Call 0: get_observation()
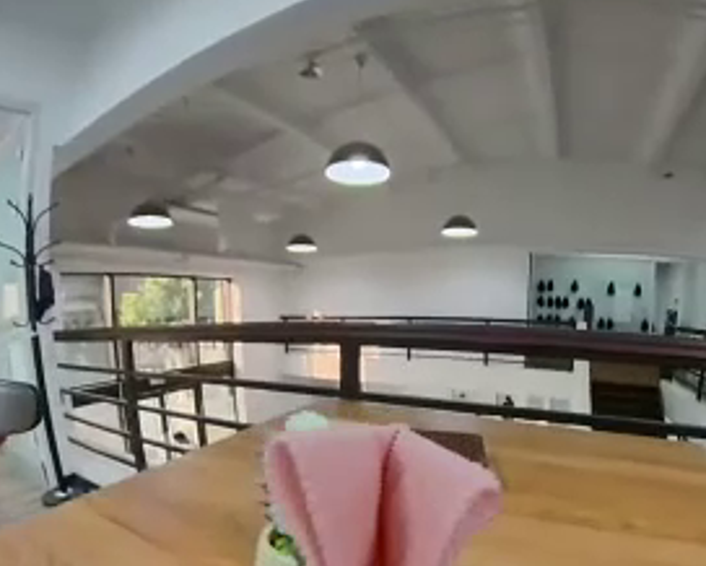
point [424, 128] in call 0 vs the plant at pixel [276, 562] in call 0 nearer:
The plant at pixel [276, 562] in call 0
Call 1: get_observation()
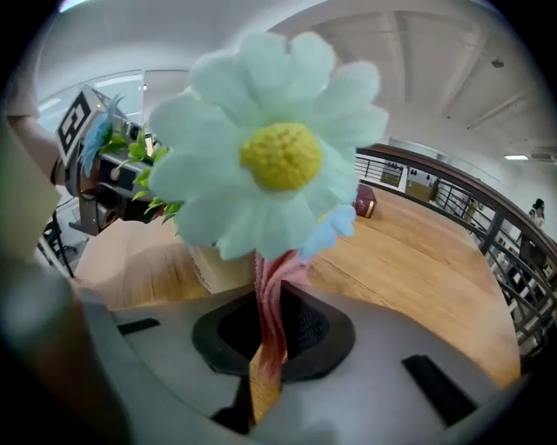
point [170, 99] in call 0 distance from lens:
1.84 meters
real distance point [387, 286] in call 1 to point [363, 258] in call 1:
0.05 meters
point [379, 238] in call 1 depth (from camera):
0.22 meters
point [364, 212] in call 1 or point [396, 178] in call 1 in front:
Point [364, 212] in call 1
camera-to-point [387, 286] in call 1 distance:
0.13 meters
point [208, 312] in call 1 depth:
0.06 meters
